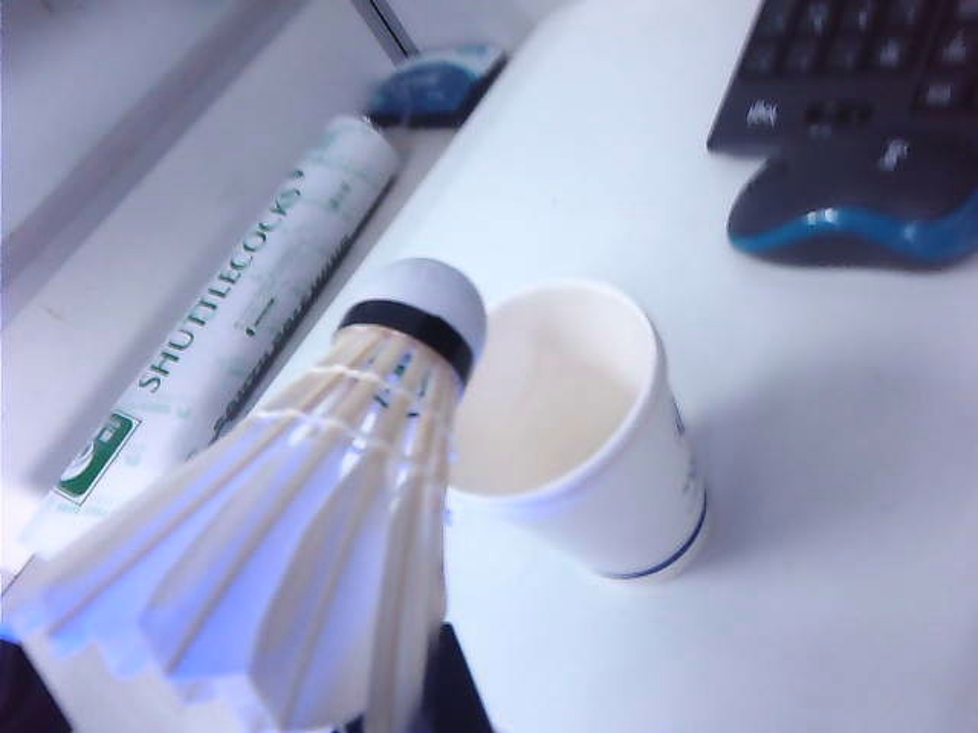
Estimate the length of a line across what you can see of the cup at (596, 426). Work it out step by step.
Actual size ≈ 7.2 cm
Edges: (558, 545), (635, 304)
Apparent size = √((635 − 558)² + (545 − 304)²) = 253 px
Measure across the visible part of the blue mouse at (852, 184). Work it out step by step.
Actual size ≈ 4.9 cm
Edges: (852, 135), (852, 263)
Apparent size = 263 − 135 = 128 px
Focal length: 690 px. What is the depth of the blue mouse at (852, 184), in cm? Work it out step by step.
Depth = focal length × actual size ÷ apparent size = 690 × 4.9 ÷ 128 = 26.4 cm
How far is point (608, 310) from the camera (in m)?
0.193
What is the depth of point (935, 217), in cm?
23.5
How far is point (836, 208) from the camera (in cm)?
25.3
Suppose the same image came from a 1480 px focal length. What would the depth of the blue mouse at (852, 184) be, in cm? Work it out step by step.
Depth = focal length × actual size ÷ apparent size = 1480 × 4.9 ÷ 128 = 56.7 cm
